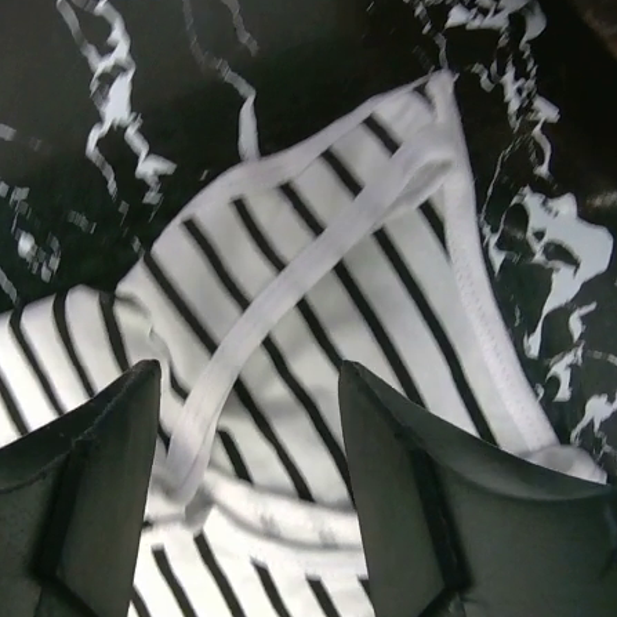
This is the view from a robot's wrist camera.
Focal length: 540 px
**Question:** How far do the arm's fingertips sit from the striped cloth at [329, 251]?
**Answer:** About 5.7cm from the striped cloth at [329, 251].

